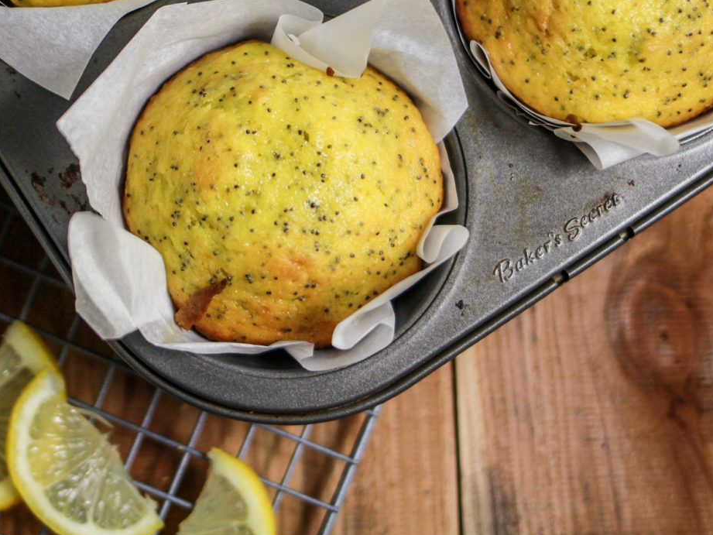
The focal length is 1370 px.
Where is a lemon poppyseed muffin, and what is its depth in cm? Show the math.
Pixel: (279, 193)
Endpoints: (125, 184), (441, 200)
Apparent span = √((441 − 125)² + (200 − 184)²) = 316 px
True span ≈ 6.5 cm
Distance from the camera = focal length × true span ÷ apparent span = 1370 × 6.5 ÷ 316 = 28.2 cm
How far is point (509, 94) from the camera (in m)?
0.295
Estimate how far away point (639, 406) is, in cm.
34.5
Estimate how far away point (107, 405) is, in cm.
33.9
